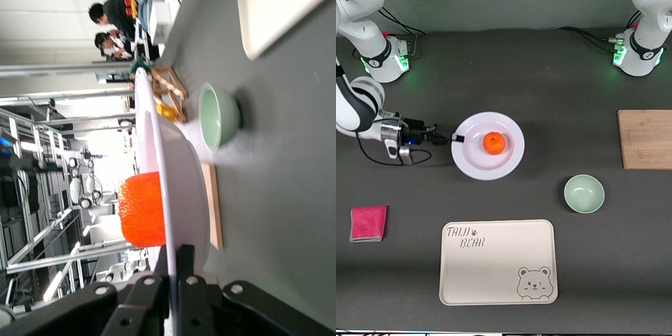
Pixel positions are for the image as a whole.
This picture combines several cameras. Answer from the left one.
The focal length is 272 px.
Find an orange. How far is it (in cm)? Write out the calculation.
Location: (142, 210)
Edge pixels: (137, 175), (144, 247)
Size in pixels = √((144 − 137)² + (247 − 175)²) = 72 px
Physical size ≈ 5.4 cm
Depth = focal length × physical size / size in pixels = 272 × 5.4 / 72 = 20.4 cm
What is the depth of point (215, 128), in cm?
60.0
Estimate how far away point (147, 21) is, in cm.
124.7
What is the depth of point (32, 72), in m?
1.303
